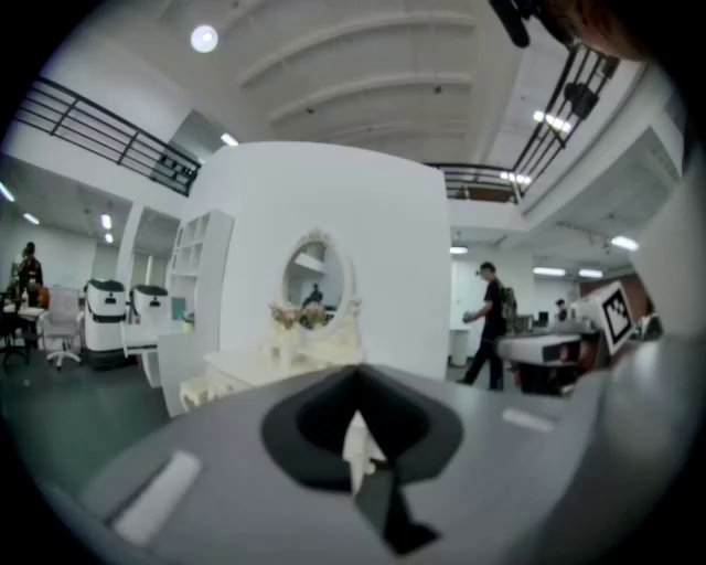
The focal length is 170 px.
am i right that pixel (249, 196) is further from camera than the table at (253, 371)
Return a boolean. true
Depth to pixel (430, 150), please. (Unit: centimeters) 342.4 cm
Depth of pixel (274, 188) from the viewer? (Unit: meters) 1.324 m
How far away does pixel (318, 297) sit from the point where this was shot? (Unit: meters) 1.091 m
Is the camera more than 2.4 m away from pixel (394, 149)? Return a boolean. true
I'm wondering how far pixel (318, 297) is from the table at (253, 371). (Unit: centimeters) 58.7 cm
